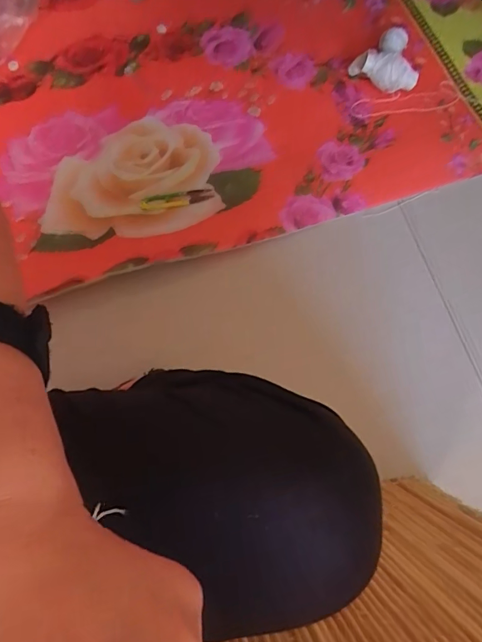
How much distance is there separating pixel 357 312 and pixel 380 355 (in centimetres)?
7.8

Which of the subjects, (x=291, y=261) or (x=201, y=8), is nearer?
(x=291, y=261)

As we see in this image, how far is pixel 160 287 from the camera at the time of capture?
73.4 centimetres

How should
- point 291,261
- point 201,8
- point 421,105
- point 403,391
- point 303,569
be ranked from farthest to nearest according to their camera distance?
point 201,8
point 421,105
point 291,261
point 403,391
point 303,569

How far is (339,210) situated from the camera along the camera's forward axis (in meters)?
0.77

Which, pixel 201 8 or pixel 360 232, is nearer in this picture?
pixel 360 232

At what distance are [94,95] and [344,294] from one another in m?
0.67

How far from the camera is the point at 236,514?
0.654ft

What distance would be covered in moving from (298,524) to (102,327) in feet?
1.97

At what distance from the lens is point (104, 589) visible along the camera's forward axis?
13.6cm

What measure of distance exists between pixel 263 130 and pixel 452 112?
0.36 metres

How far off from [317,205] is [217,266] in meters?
0.21

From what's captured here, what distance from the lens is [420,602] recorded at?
346mm

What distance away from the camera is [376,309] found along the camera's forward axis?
2.323 feet

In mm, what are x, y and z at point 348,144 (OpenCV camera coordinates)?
(200, -327, 818)

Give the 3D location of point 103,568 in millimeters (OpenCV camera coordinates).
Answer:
(-44, 80, 142)

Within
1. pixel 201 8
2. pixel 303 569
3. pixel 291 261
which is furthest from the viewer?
pixel 201 8

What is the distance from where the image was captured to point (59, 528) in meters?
0.15

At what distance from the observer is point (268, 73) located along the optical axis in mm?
903

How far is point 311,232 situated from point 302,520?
0.61 m

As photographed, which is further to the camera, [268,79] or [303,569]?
[268,79]

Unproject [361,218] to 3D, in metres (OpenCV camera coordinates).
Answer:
(0.210, -0.178, 0.770)

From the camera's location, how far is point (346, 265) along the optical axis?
0.73 meters
